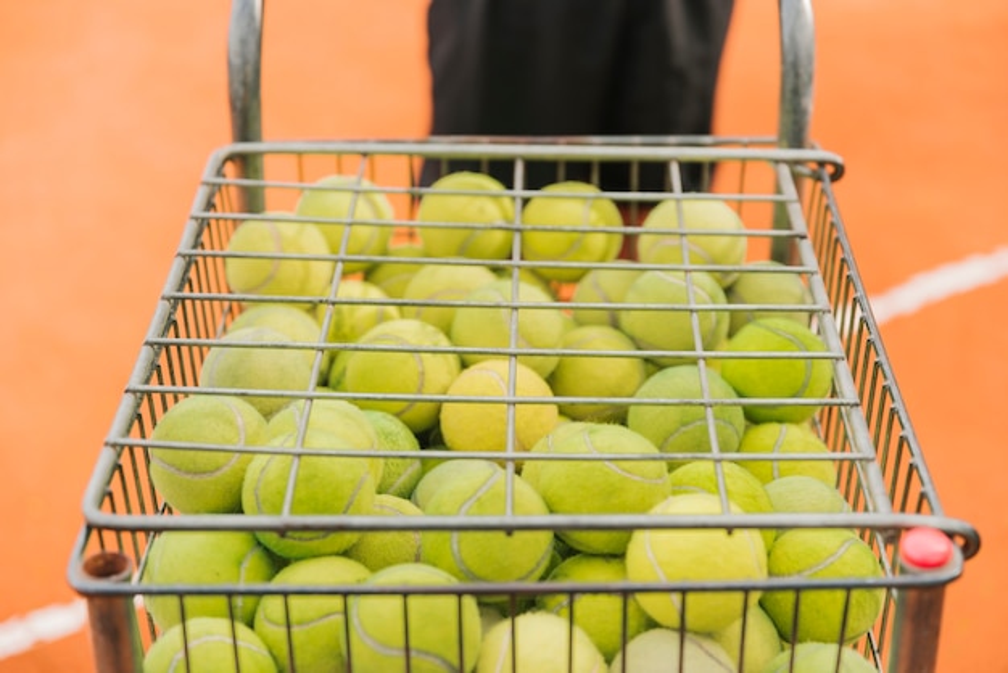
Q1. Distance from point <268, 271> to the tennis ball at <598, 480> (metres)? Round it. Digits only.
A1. 0.27

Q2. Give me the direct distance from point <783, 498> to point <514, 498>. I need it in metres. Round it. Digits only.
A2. 0.14

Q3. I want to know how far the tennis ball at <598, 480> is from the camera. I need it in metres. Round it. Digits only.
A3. 0.80

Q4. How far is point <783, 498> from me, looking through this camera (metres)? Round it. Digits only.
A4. 0.84

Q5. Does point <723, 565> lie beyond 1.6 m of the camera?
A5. no

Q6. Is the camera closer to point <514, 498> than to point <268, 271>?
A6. yes

